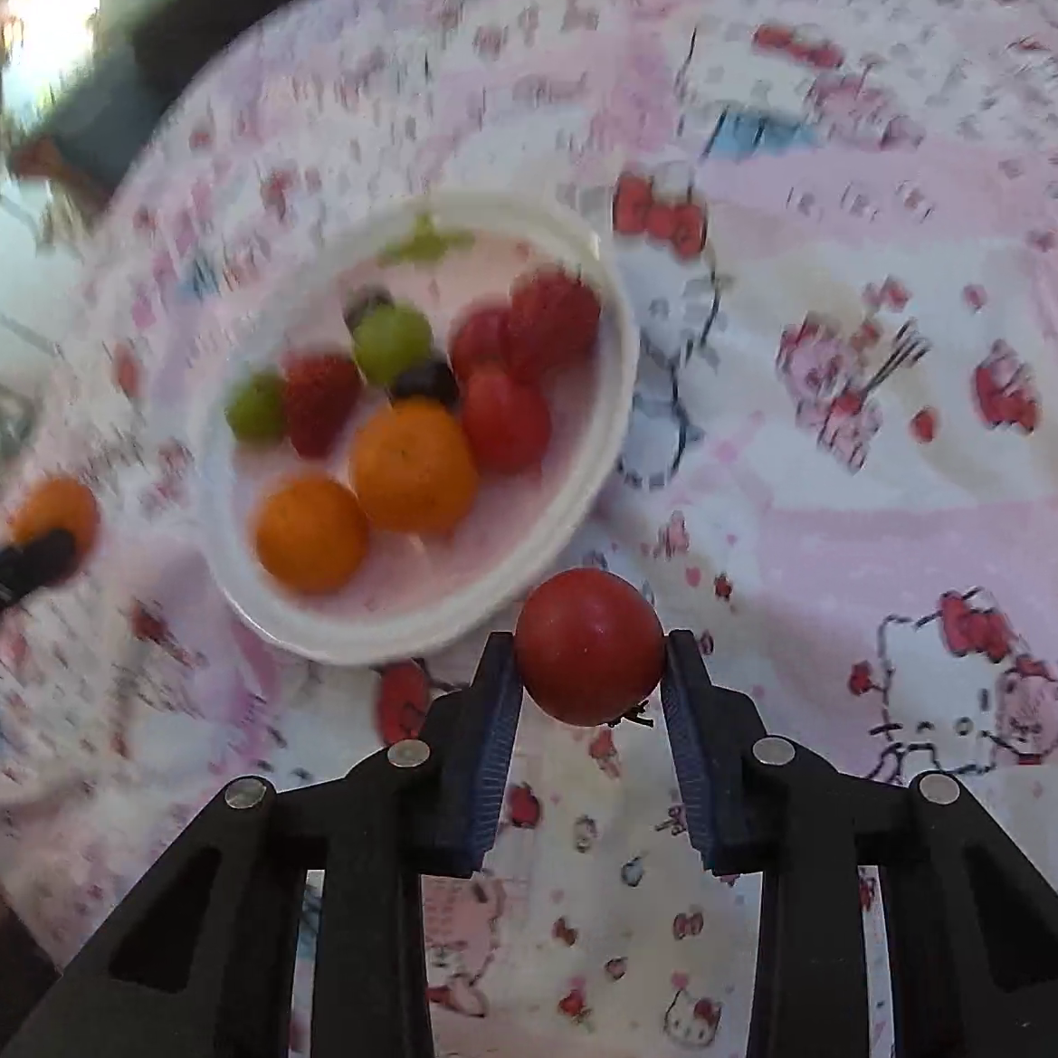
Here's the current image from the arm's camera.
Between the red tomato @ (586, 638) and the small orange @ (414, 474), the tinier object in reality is the red tomato.
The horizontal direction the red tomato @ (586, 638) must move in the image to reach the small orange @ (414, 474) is left.
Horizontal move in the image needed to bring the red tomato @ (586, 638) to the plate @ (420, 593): left.
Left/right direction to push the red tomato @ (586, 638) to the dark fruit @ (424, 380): left.
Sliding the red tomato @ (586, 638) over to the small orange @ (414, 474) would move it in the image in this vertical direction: up.
